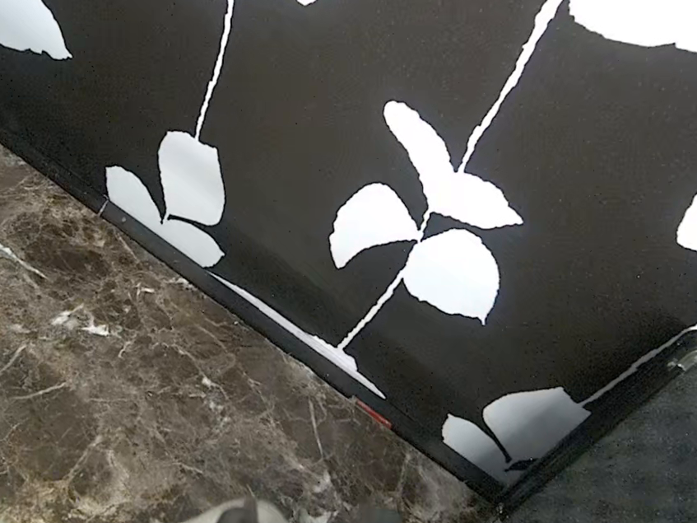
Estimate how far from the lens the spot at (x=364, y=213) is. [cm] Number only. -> 44.3
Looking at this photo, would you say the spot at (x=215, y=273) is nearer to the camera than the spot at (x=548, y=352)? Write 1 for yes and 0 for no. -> 0
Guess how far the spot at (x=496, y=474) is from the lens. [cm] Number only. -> 54.7
